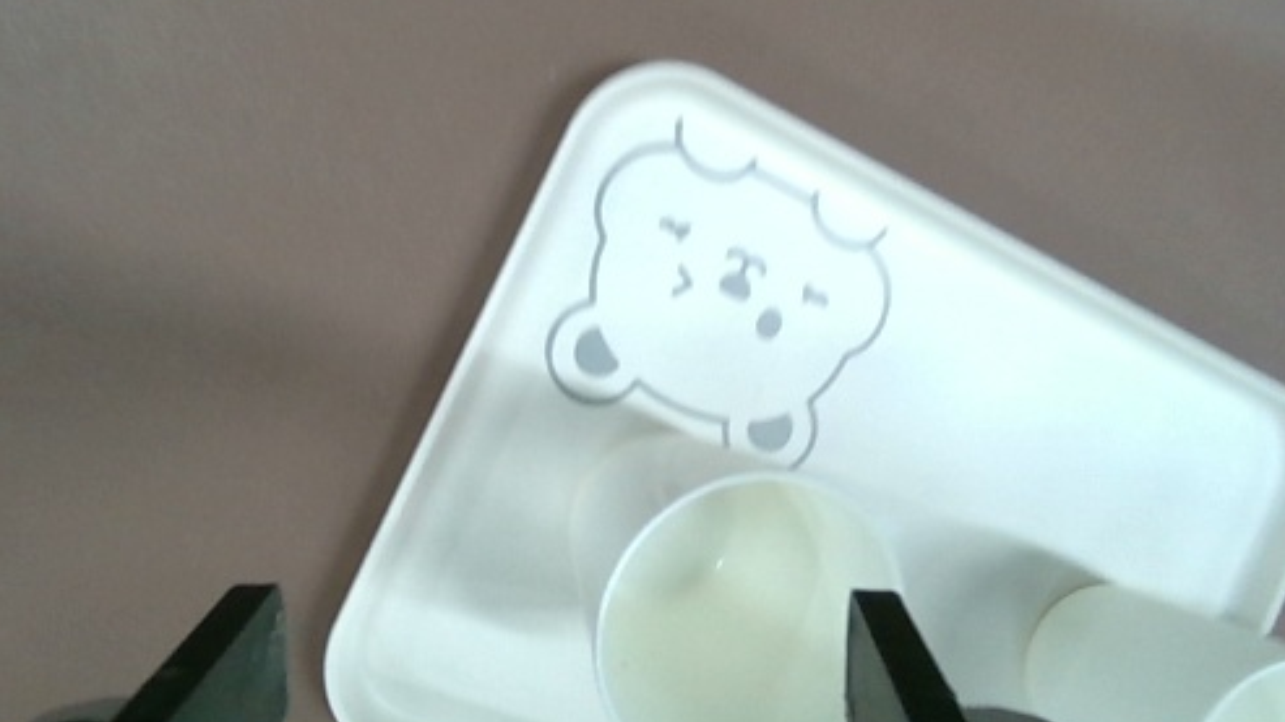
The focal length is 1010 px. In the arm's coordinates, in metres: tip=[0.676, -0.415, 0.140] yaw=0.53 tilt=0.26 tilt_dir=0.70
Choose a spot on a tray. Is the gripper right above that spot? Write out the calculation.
Tray: at (728, 280)
Spot straight below the gripper: (478, 462)
Gap right in the picture ≈ 0.076 m
Gap up in the picture ≈ 0.051 m
Picture right, in the arm's axes = (cos(yaw), sin(yaw)) = (cos(0.53), sin(0.53)) = (0.863, 0.506)
Picture up, in the arm's axes = (-sin(yaw), cos(yaw)) = (-0.506, 0.863)
Move = gap right * picture right + gap up * picture up = 0.076 * (0.863, 0.506) + 0.051 * (-0.506, 0.863) = (0.040, 0.082) m
New position = tip + move = (0.676, -0.415) + (0.040, 0.082) = (0.716, -0.333) m
Length of the move = sqrt(0.040^2 + 0.082^2) = 0.091 m
Lined up (within 0.02 m)? 0.091 >= 0.02, so no
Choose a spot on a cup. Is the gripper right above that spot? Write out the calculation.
Cup: at (1155, 686)
Spot straight below the gripper: (478, 462)
Gap right in the picture ≈ 0.183 m
Gap up in the picture ≈ -0.065 m
Picture right, in the arm's axes = (cos(yaw), sin(yaw)) = (cos(0.53), sin(0.53)) = (0.863, 0.506)
Picture up, in the arm's axes = (-sin(yaw), cos(yaw)) = (-0.506, 0.863)
Move = gap right * picture right + gap up * picture up = 0.183 * (0.863, 0.506) + (-0.065) * (-0.506, 0.863) = (0.191, 0.037) m
New position = tip + move = (0.676, -0.415) + (0.191, 0.037) = (0.867, -0.378) m
Length of the move = sqrt(0.191^2 + 0.037^2) = 0.195 m
Lined up (within 0.02 m)? 0.195 >= 0.02, so no
